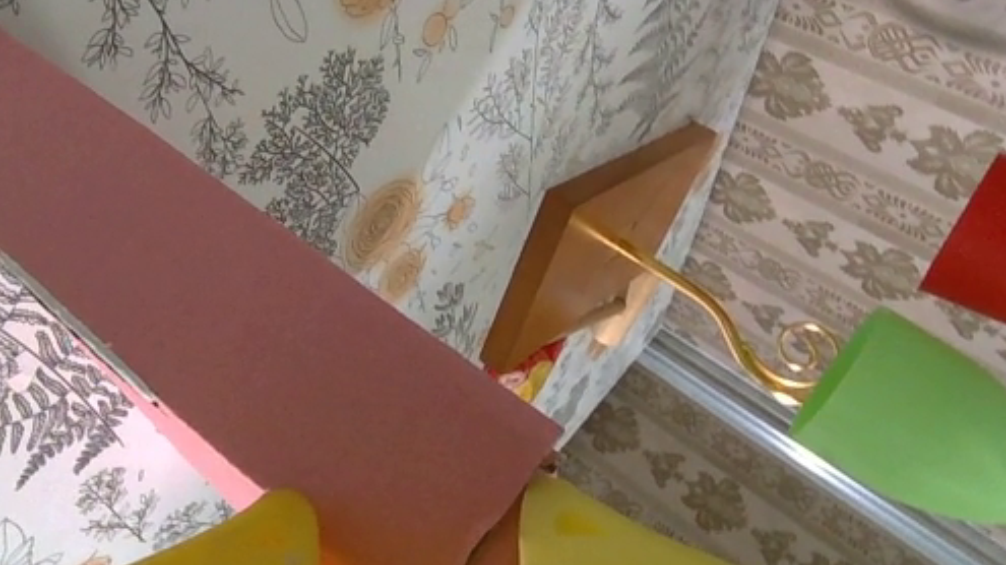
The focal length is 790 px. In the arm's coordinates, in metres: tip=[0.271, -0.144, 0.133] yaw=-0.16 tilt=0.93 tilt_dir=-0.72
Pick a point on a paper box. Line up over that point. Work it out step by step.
Paper box: at (218, 324)
Where the gripper would land: (420, 530)
Offset right in the picture ~ 0.002 m
Offset up in the picture ~ 0.005 m
Picture right, in the arm's axes = (cos(yaw), sin(yaw)) = (cos(-0.16), sin(-0.16)) = (0.987, -0.159)
Picture up, in the arm's axes = (-sin(yaw), cos(yaw)) = (0.159, 0.987)
Move = offset right * picture right + offset up * picture up = 0.002 * (0.987, -0.159) + 0.005 * (0.159, 0.987) = (0.003, 0.005) m
New position = tip + move = (0.271, -0.144) + (0.003, 0.005) = (0.274, -0.139) m
Distance to move = sqrt(0.003**2 + 0.005**2) = 0.006 m
Lined up before moving (within 0.02 m)? 0.006 < 0.02, so yes
